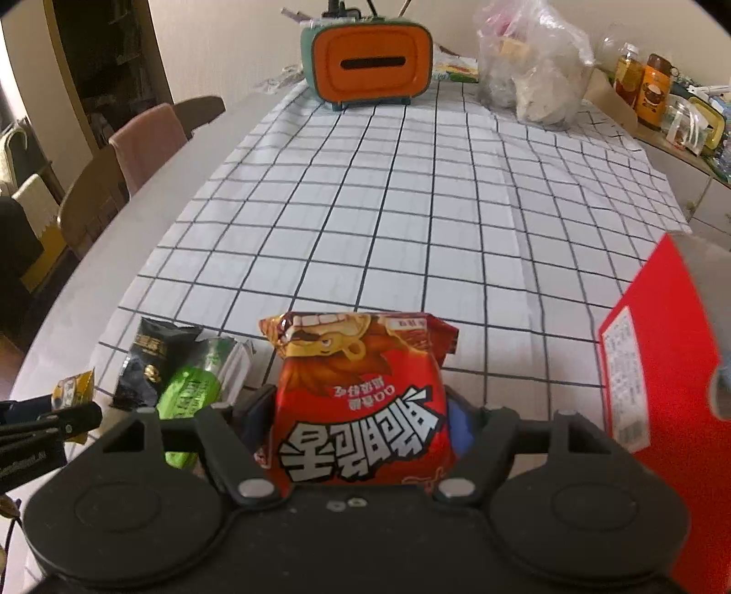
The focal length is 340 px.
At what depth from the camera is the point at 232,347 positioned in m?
0.20

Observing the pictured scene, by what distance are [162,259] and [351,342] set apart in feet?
0.84

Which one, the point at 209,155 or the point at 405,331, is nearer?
the point at 405,331

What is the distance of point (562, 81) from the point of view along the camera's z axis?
371mm

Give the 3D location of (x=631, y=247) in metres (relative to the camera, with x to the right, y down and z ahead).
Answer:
(0.300, -0.070, 0.281)

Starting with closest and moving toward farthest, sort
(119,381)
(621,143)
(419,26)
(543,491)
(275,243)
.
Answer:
(543,491) → (119,381) → (275,243) → (419,26) → (621,143)

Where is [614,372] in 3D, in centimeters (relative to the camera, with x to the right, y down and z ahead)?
(18.1, 4.3, 18.8)

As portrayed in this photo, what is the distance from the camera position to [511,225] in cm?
29.9

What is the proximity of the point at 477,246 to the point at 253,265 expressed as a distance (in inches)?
7.64

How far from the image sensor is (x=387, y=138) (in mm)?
406

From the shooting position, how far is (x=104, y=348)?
23.3 centimetres

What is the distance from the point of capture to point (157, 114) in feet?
1.63

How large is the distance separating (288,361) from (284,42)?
0.98 metres

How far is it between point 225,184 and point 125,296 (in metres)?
0.18

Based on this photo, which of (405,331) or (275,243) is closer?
(405,331)

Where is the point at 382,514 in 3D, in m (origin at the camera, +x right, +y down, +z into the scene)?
(0.004, 0.035, 0.051)

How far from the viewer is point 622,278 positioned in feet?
0.84

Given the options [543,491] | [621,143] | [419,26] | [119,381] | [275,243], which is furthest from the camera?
[621,143]

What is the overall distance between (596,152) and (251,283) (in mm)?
547

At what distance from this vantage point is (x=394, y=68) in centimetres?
42.2

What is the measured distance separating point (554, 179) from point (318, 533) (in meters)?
0.44

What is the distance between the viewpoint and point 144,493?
47 mm

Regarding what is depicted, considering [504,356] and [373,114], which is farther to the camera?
[373,114]
